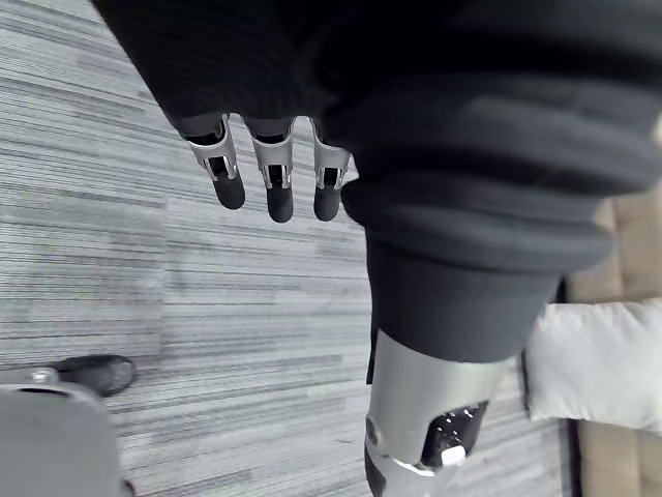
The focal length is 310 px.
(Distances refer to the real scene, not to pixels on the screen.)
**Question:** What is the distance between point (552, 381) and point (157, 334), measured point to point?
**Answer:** Estimated: 114.7 cm.

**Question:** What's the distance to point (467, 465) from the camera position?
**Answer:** Looks like 91.4 cm.

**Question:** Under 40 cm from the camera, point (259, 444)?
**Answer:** no

